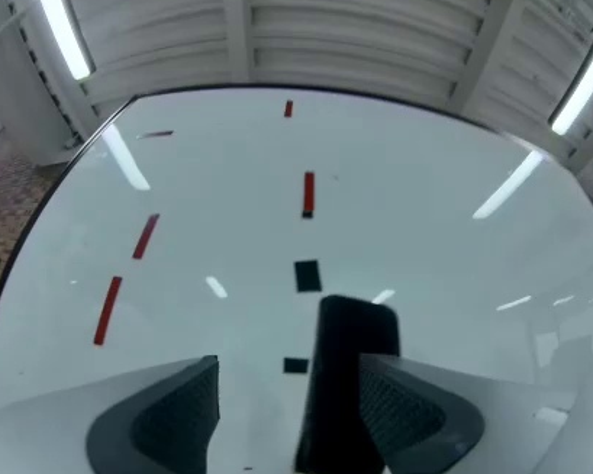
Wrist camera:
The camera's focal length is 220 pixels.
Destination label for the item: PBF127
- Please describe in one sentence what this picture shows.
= A two-fingered gripper is positioned over a glossy white surface with red and black markings, with a dark elongated object at its fingers and bright lights reflected in the surface.
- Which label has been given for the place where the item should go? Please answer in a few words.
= Label PBF127
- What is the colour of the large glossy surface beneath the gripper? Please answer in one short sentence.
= The surface is white.
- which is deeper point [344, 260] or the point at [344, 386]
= point [344, 260]
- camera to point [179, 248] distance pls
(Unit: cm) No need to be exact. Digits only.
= 18
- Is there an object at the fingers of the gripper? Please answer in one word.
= Yes
